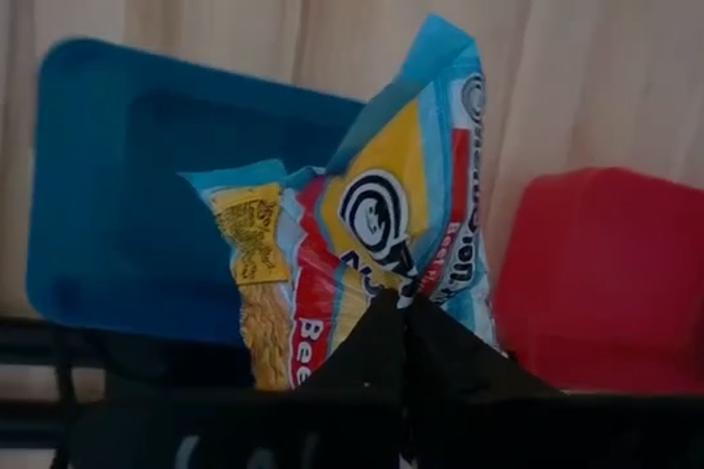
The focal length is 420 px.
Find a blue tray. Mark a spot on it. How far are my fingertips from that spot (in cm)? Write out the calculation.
Where the fingertips would meet: pixel (403, 312), depth ≈ 11.0 cm
Blue tray: pixel (147, 116), depth ≈ 23.4 cm
Forward = object depth - fingertip depth = 23.4 - 11.0 = 12.4 cm
Right of the fingertips ≈ -13.1 cm
Down from the fingertips ≈ -8.8 cm
Straight-line distance = √(forward² + right² + down²) = √(12.4² + (-13.1)² + (-8.8)²) = 20.1 cm
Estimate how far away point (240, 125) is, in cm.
24.4
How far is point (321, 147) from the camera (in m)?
0.252
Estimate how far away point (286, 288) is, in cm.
12.7
